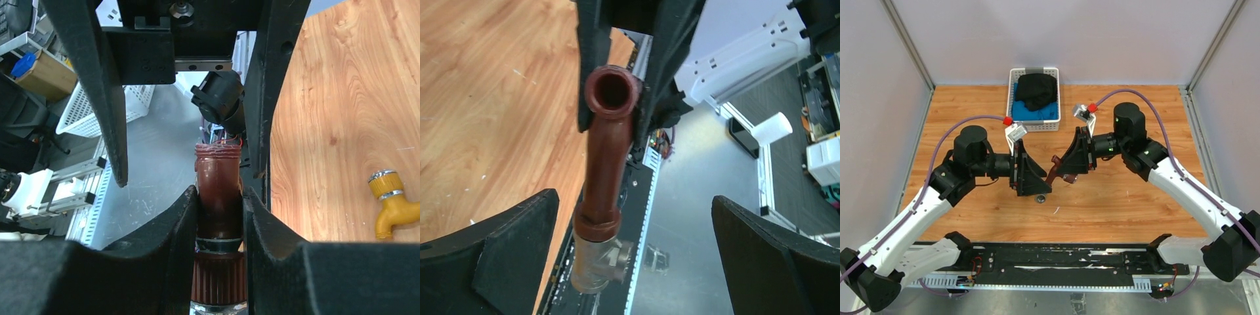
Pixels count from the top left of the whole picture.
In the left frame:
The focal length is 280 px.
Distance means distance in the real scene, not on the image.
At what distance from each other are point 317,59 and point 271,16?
18.61 inches

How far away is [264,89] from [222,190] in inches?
2.67

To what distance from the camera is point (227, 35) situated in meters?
0.184

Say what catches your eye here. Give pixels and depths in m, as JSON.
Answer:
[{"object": "table", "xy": [417, 79], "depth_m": 0.412}]

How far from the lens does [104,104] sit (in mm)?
152

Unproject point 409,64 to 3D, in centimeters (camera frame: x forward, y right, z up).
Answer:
(43.1, 32.6, 15.2)

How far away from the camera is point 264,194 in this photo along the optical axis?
490mm

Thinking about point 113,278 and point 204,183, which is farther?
point 204,183

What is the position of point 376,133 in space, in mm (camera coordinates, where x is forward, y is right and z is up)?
(413, 258, 37)

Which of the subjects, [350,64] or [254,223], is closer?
[254,223]

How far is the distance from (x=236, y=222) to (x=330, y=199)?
331mm

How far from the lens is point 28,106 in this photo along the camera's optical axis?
2973 mm

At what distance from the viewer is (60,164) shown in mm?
3110

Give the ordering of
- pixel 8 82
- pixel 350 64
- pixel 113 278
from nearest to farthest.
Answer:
1. pixel 113 278
2. pixel 350 64
3. pixel 8 82

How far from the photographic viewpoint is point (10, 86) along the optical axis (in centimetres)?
284.1

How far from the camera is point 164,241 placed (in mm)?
77

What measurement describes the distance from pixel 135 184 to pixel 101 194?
12.9 centimetres

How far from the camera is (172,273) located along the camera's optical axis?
0.077 m
